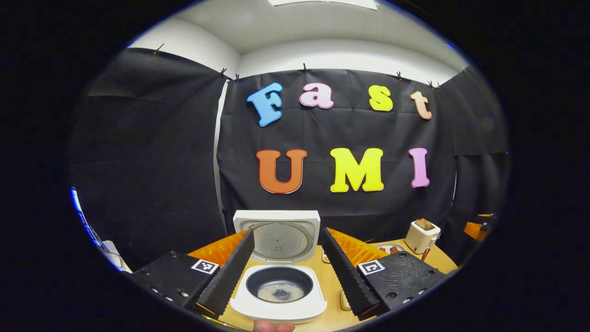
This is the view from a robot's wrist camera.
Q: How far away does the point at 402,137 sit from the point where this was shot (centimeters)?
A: 73.7
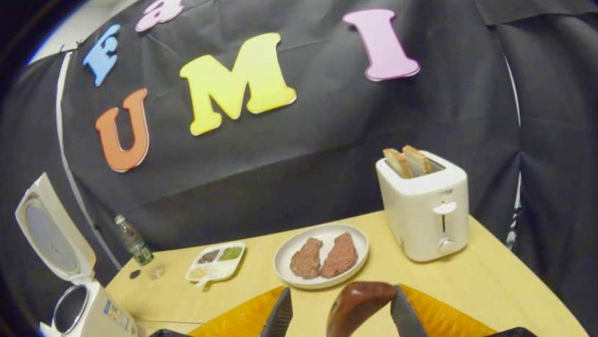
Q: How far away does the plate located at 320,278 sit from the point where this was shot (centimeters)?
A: 37.9
